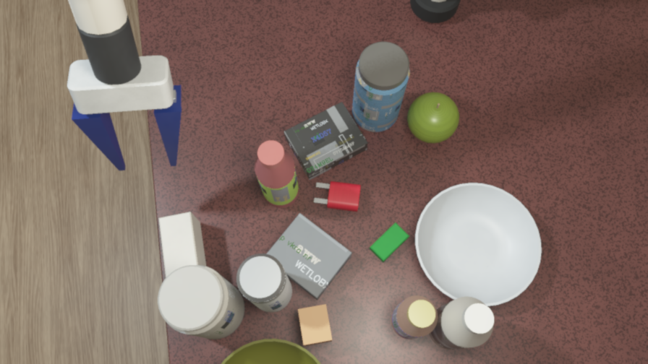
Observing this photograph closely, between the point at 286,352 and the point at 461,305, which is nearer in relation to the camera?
the point at 461,305

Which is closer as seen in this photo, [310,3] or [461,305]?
[461,305]

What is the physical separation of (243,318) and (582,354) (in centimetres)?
43.2

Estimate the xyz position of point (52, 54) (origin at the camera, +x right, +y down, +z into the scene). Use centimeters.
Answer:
(-76.2, -35.8, 157.9)

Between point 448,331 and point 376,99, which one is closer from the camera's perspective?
point 448,331

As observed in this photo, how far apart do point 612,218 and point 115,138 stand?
64.7cm

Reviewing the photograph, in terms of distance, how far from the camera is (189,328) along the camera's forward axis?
0.576m

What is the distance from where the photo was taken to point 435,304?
730mm

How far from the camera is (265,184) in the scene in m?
0.677

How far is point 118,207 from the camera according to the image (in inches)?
56.72

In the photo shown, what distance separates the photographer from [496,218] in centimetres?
75.4

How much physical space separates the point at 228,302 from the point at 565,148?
515mm

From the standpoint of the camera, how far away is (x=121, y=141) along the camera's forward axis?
1.497 m

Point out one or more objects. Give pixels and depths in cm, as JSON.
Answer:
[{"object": "bottle", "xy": [463, 324], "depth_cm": 58.7}, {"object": "jar", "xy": [200, 302], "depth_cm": 58.4}, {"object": "block", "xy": [181, 241], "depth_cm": 69.9}, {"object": "plug", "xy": [340, 196], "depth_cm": 75.4}]

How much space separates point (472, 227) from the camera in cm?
75.7

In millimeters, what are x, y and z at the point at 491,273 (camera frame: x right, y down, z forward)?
(219, 120, 737)

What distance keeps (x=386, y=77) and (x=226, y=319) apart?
337 mm

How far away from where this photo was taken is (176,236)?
701mm
